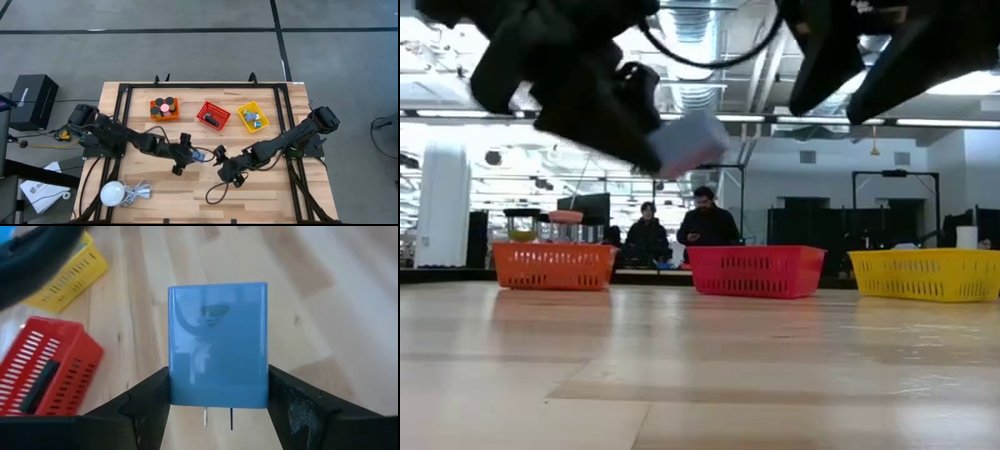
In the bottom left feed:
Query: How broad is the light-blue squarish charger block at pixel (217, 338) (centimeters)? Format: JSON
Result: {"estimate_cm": 4.2}
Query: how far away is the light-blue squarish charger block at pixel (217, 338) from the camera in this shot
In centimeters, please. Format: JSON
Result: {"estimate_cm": 8.6}
